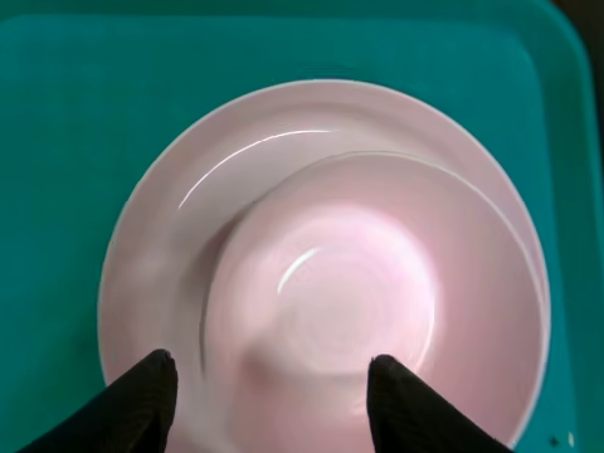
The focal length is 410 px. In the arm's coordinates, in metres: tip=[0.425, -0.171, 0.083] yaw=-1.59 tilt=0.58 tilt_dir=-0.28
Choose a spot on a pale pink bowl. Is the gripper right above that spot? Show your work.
Pale pink bowl: pixel (375, 266)
Going straight down, the gripper lands at: (240, 324)
Error right in the image ≈ 0.062 m
Error up in the image ≈ 0.025 m
Image right, in the arm's axes = (cos(yaw), sin(yaw)) = (cos(-1.59), sin(-1.59)) = (-0.019, -1.000)
Image up, in the arm's axes = (-sin(yaw), cos(yaw)) = (1.000, -0.019)
Move = error right × image right + error up × image up = 0.062 × (-0.019, -1.000) + 0.025 × (1.000, -0.019) = (0.024, -0.062) m
Target = tip + move = (0.425, -0.171) + (0.024, -0.062) = (0.449, -0.233) m
Length of the move = √(0.024² + (-0.062)²) = 0.066 m
Lined up (within 0.02 m)? 0.066 ≥ 0.02, so no
